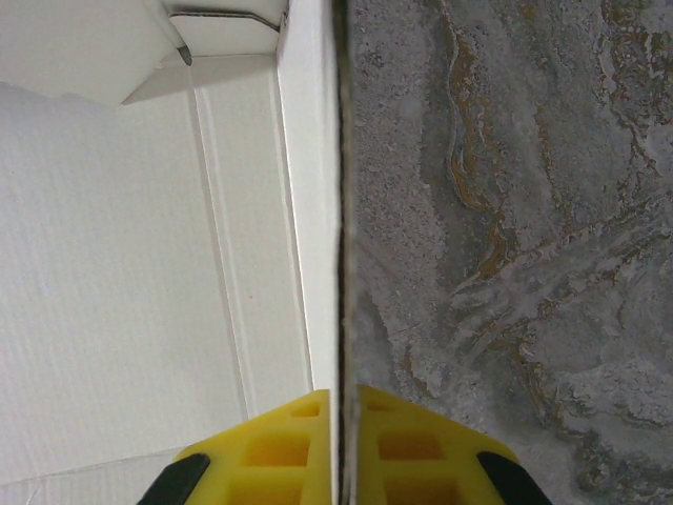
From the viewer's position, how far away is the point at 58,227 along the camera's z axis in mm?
183

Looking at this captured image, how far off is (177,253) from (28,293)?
0.225ft

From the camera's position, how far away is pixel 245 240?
0.658 feet

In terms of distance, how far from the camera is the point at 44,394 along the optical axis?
19.8cm

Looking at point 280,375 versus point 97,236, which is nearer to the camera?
point 97,236

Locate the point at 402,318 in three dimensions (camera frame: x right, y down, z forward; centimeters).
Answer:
(3.5, 3.6, 22.7)

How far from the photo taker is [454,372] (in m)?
0.241

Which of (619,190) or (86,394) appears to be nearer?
(86,394)

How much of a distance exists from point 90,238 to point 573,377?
11.27 inches

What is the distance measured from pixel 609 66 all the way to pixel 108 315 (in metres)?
0.285

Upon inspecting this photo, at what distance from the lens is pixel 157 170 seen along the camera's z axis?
0.610 ft

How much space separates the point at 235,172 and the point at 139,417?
135 millimetres

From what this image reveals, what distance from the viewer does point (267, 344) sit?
0.706ft

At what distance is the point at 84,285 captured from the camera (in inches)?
7.53

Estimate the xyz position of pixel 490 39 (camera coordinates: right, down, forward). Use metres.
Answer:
(0.075, -0.105, 0.200)

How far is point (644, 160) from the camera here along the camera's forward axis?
23.2 cm

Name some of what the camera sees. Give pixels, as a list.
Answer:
- box wall (333, 210)

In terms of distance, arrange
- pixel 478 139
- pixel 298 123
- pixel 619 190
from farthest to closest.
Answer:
pixel 619 190 → pixel 478 139 → pixel 298 123
